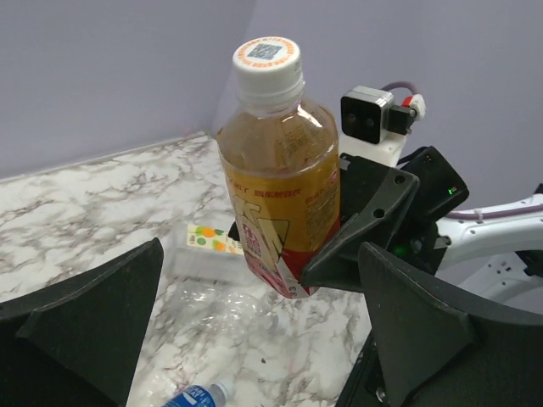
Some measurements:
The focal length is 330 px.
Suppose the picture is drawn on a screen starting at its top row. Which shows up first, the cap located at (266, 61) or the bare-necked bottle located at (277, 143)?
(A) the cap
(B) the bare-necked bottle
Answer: A
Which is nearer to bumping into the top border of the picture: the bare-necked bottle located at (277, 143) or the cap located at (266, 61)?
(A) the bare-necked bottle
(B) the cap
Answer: B
